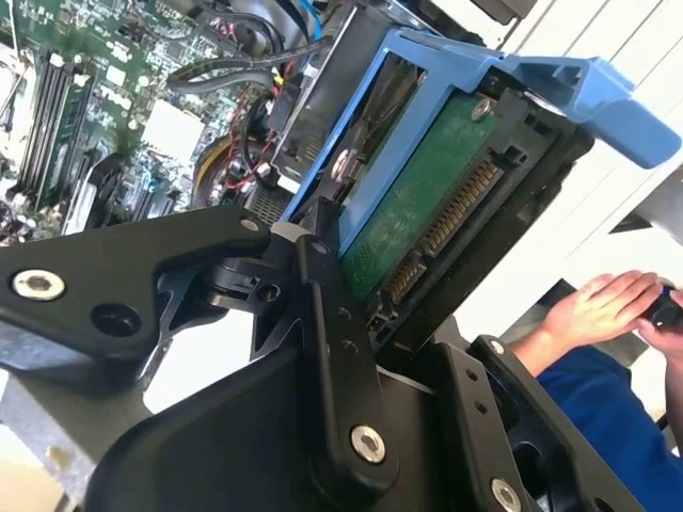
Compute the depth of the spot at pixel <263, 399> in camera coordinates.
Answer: about 2.8 inches
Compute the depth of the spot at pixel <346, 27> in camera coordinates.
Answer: about 9.1 inches
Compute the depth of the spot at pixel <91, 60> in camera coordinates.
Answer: about 14.1 inches
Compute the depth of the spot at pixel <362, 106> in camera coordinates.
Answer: about 7.1 inches
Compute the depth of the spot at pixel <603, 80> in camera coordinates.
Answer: about 3.0 inches
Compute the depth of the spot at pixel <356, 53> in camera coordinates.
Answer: about 9.3 inches
